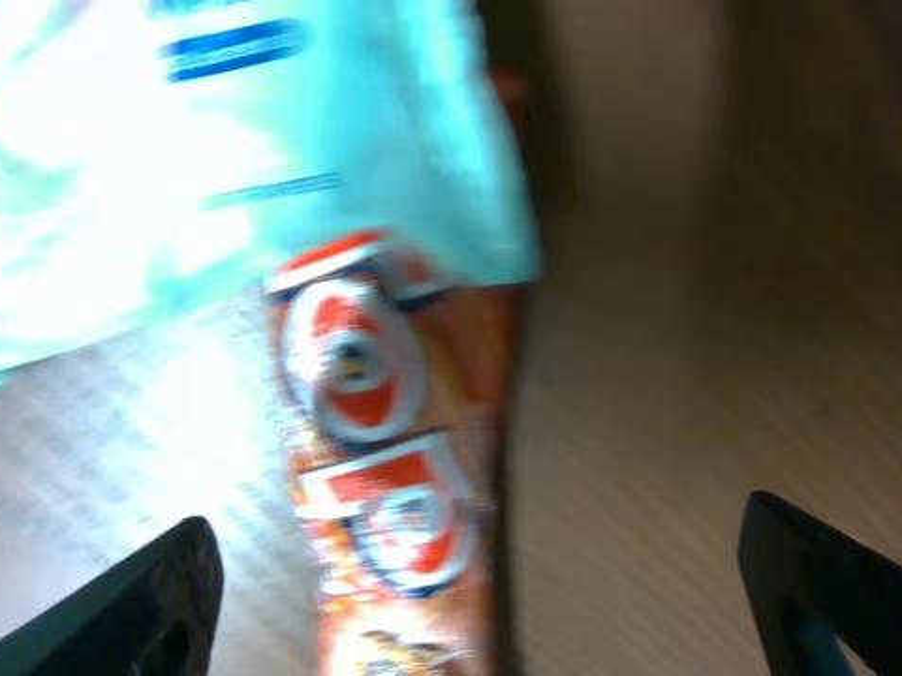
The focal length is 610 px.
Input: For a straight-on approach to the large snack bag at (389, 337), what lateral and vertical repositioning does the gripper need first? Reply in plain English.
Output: To point right at the large snack bag at (389, 337), I need to shift 0.5 inches to the left and 0.9 inches up.
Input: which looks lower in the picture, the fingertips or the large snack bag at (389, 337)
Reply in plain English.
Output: The fingertips are lower in the picture.
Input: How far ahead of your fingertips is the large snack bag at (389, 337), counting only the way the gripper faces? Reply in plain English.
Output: The axial distance from the jaws to the large snack bag at (389, 337) is 1.3 inches.
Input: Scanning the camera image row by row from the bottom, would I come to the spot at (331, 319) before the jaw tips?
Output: No.
